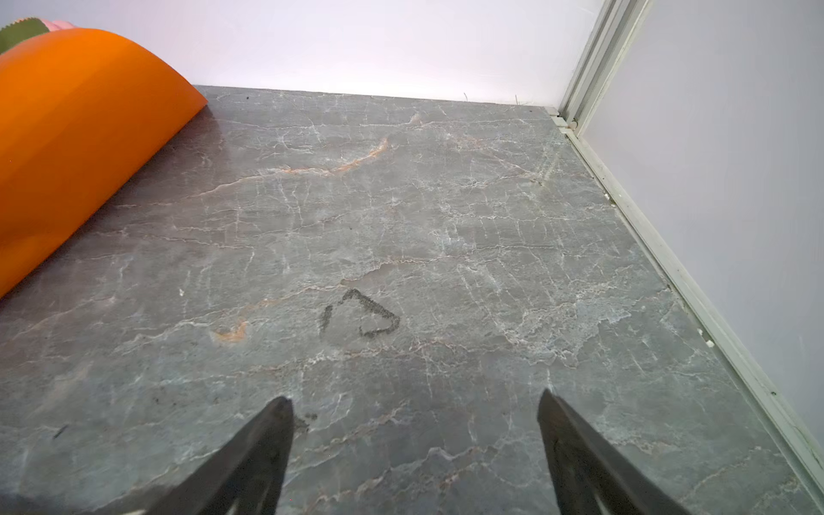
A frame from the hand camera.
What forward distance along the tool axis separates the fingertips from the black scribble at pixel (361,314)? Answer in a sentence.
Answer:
I'd say 0.087 m.
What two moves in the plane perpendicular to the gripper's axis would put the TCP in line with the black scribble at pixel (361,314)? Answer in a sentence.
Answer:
Move the gripper 0.034 m left and 0.033 m down.
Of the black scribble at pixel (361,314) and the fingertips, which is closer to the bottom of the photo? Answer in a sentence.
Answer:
The fingertips are closer to the bottom edge than the black scribble at pixel (361,314).
